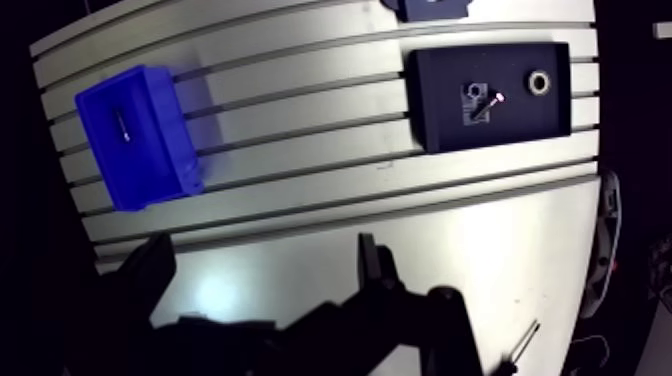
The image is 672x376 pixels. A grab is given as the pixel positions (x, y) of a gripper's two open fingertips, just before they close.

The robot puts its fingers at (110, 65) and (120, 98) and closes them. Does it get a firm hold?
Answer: Yes

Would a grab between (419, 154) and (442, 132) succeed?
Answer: Yes

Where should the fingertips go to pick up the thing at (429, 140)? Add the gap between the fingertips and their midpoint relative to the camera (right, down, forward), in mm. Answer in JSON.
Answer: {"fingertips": [[408, 142], [441, 112]], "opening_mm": 56, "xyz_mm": [113, -86, 451]}

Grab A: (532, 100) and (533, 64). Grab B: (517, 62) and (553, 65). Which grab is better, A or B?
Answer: A

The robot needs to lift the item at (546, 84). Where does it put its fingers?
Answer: [[533, 102], [539, 62]]

